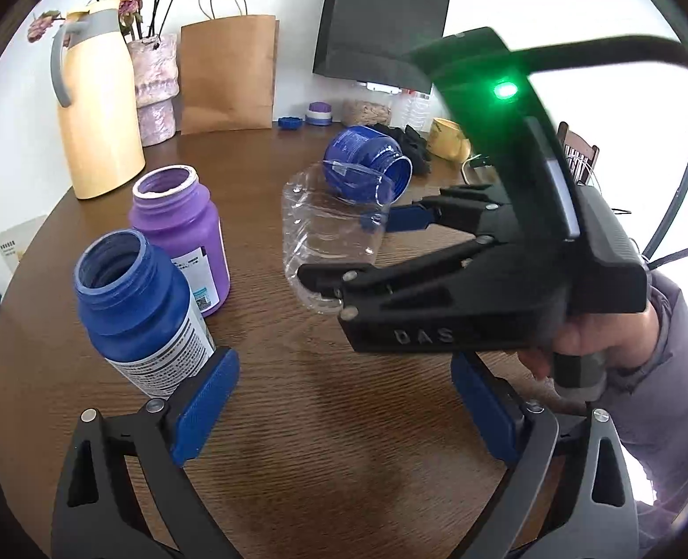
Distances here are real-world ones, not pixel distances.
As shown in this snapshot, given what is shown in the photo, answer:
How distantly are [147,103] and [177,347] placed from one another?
1.703ft

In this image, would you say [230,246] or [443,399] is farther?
[230,246]

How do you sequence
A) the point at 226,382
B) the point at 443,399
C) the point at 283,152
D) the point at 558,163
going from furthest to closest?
the point at 283,152 → the point at 443,399 → the point at 226,382 → the point at 558,163

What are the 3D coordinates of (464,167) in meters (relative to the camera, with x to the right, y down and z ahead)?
(0.257, -0.237, 0.505)

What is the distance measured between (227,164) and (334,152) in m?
0.20

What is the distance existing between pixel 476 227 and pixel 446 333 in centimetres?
8.4

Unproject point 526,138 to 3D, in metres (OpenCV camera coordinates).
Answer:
(0.049, -0.038, 0.054)

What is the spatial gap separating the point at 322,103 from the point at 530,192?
622 mm

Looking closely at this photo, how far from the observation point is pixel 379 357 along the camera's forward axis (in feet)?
0.61

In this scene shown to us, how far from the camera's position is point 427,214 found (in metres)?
0.17

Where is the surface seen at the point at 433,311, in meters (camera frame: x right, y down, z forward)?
(0.030, 0.011, 0.086)

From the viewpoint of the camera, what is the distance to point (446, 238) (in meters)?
0.30

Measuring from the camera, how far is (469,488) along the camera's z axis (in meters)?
0.12

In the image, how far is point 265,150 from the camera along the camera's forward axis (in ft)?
1.33

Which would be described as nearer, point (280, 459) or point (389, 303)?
point (389, 303)

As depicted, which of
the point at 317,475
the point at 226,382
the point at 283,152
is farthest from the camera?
the point at 283,152

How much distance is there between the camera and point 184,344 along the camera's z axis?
110 millimetres

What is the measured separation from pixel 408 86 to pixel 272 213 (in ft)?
1.49

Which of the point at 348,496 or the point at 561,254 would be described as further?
the point at 348,496

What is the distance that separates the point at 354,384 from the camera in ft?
0.55

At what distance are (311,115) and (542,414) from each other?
2.130 feet

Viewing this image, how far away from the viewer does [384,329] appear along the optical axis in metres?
0.10

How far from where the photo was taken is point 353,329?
0.335ft
